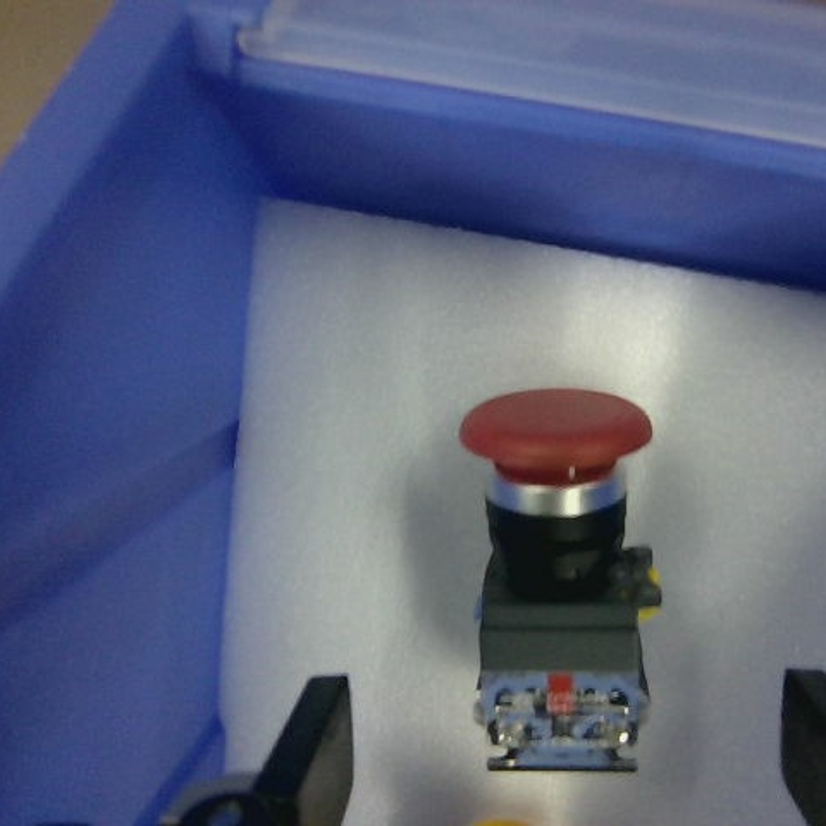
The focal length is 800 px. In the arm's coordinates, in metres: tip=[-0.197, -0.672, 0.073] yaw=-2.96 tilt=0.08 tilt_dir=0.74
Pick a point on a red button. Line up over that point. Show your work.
Red button: pixel (556, 518)
Going straight down, the gripper lands at: (563, 696)
Error right in the picture ≈ -0.001 m
Error up in the picture ≈ 0.038 m
Picture right, in the arm's axes = (cos(yaw), sin(yaw)) = (cos(-2.96), sin(-2.96)) = (-0.984, -0.181)
Picture up, in the arm's axes = (-sin(yaw), cos(yaw)) = (0.181, -0.984)
Move = error right × picture right + error up × picture up = -0.001 × (-0.984, -0.181) + 0.038 × (0.181, -0.984) = (0.008, -0.037) m
Goal = tip + move = (-0.197, -0.672) + (0.008, -0.037) = (-0.189, -0.709) m
Distance to move = √(0.008² + (-0.037)²) = 0.038 m
Lined up before moving (within 0.02 m)? 0.038 ≥ 0.02, so no
